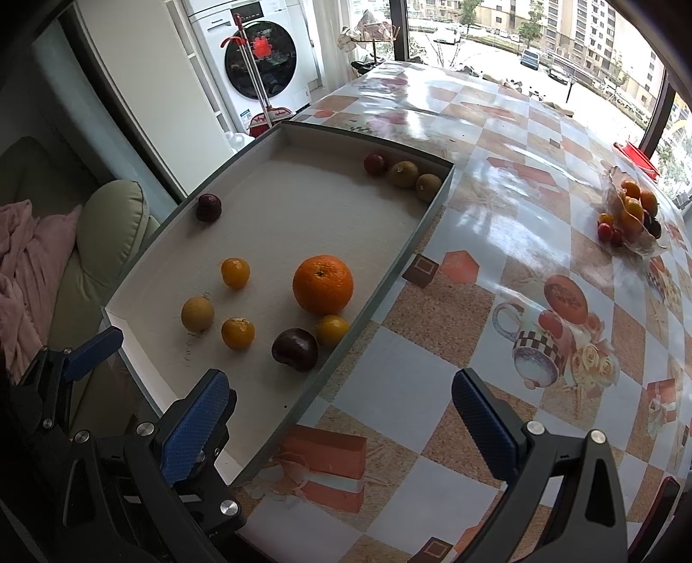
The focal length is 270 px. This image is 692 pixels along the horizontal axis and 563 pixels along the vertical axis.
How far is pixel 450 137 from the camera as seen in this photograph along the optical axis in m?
0.268

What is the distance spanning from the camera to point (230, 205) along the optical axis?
0.821ft

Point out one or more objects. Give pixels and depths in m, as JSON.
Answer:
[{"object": "dark plum", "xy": [295, 349], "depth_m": 0.154}, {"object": "white tray", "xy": [268, 416], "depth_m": 0.158}, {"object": "tan round fruit", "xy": [198, 314], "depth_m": 0.173}, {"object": "checkered tablecloth", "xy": [498, 269], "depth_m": 0.186}]

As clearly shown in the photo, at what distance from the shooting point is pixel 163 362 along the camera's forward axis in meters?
0.183

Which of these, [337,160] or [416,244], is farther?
[337,160]

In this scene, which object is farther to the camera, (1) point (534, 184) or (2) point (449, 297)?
(1) point (534, 184)

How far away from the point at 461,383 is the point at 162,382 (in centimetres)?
21.1

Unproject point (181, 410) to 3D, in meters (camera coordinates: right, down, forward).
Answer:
(-0.055, 0.040, 0.074)

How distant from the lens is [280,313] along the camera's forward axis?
189 millimetres

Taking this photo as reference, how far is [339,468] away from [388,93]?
49.3 cm

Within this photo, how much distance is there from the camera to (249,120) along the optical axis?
1.128 meters

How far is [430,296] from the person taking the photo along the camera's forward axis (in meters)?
0.185

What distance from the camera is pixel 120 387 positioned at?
18.0 centimetres

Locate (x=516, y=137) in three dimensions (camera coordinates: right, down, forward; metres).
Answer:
(0.248, -0.223, 0.262)

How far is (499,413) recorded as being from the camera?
6.7cm

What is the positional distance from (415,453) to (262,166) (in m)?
0.314

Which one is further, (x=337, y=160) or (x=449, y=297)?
(x=337, y=160)

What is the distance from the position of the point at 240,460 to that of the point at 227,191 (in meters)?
0.257
